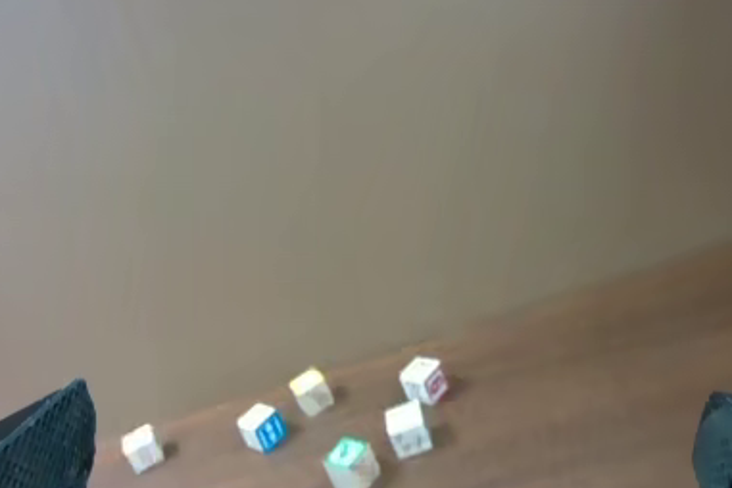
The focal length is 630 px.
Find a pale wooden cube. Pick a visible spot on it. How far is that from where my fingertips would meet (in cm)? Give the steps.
Where the fingertips would meet: at (394, 422), depth: about 9.5 cm
Pale wooden cube: at (352, 465), depth: about 47.8 cm
Ahead = object depth - fingertip depth = 47.8 - 9.5 = 38.3 cm
Right of the fingertips: about -3.3 cm
Down from the fingertips: about 17.5 cm
Straight-line distance = sqrt(ahead^2 + right^2 + down^2) = sqrt(38.3^2 + (-3.3)^2 + 17.5^2) = 42.2 cm
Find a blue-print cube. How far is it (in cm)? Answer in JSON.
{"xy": [262, 425], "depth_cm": 58.0}
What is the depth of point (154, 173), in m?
0.618
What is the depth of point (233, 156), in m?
0.612
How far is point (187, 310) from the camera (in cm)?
66.8
